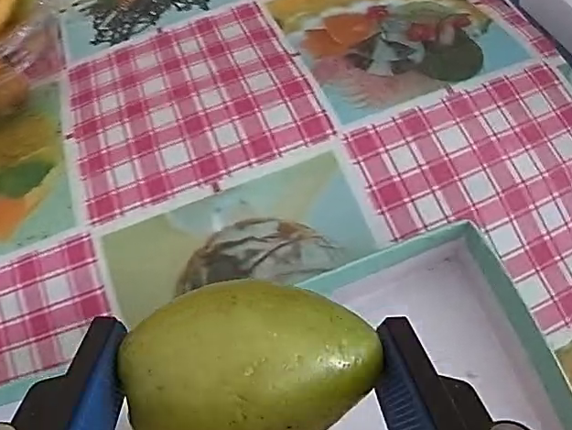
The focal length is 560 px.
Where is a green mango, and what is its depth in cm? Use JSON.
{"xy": [240, 368], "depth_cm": 9.4}
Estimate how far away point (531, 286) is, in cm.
20.6
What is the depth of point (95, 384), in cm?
9.1
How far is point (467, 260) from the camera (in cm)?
20.4
